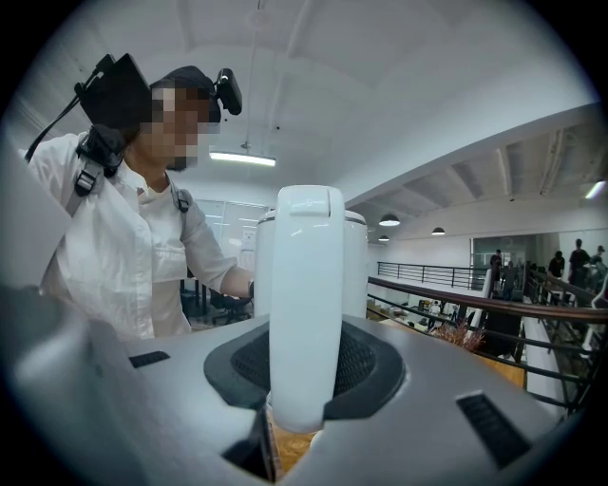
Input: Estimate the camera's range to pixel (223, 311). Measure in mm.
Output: 2373 mm
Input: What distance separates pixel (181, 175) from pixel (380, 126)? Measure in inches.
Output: 184.0 in
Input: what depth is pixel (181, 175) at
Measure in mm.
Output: 3023 mm
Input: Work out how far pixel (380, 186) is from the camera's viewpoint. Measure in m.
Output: 1.641 m
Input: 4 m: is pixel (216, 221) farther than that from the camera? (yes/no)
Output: No
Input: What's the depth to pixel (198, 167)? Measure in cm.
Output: 308.8 cm
